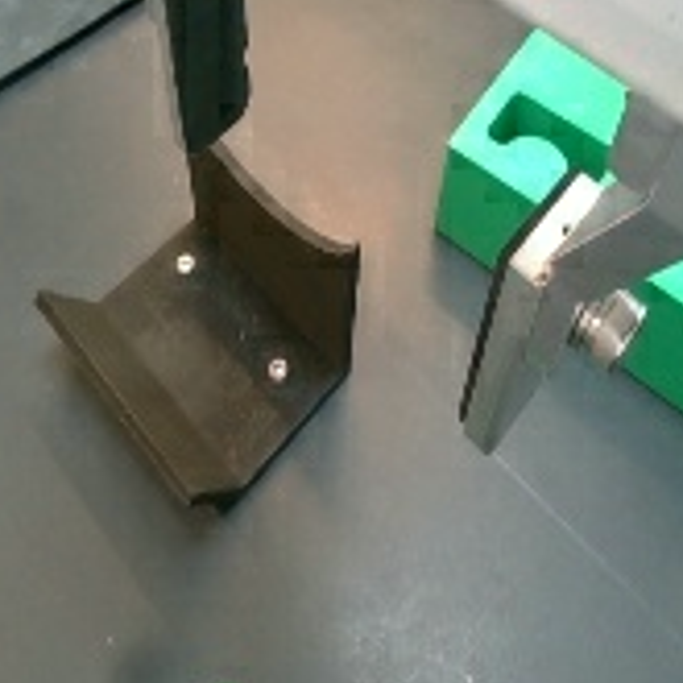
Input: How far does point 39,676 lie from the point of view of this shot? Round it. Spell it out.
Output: Twenty-seven centimetres
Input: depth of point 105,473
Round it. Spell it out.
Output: Thirty-one centimetres
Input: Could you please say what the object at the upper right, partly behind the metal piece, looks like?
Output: It is a bright green block with a curved slot cut into its top.
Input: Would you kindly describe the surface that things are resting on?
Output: They are resting on a smooth, plain grey tabletop.
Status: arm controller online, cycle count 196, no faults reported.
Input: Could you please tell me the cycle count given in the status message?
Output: 196 cycles
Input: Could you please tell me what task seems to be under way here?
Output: A robot gripper seems to be positioned around a dark holder fixed to the table, perhaps to pick up or place a part, though no part is clearly being held.
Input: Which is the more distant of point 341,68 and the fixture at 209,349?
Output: Point 341,68
